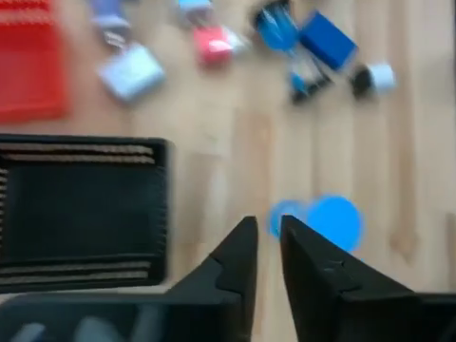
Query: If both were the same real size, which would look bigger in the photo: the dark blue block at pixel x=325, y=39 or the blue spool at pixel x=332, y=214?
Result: the blue spool
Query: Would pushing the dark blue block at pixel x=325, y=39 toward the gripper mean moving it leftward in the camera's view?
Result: yes
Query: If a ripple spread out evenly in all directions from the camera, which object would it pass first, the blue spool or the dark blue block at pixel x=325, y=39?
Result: the blue spool
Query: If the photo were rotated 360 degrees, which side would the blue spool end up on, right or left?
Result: right
